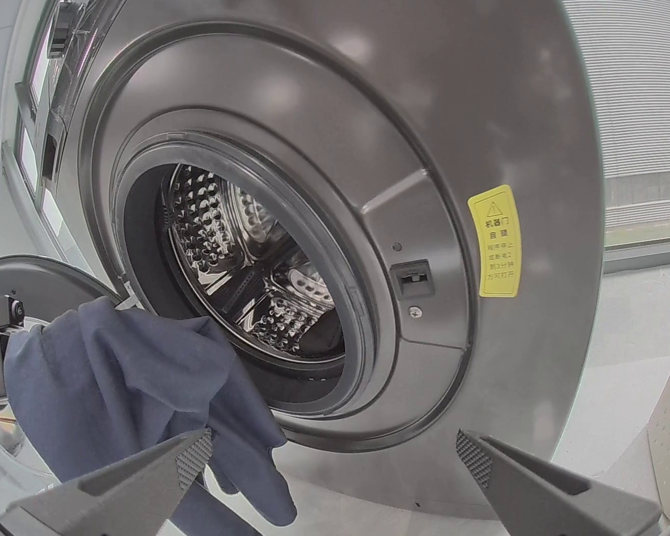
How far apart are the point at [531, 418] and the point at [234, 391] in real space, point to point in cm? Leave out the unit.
23.5
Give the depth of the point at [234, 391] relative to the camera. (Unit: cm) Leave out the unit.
19.6
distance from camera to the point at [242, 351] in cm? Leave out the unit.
37.7
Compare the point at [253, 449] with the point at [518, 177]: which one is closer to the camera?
point at [518, 177]
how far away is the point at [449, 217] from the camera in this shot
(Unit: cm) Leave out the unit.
11.7
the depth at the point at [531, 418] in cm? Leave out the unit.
14.6
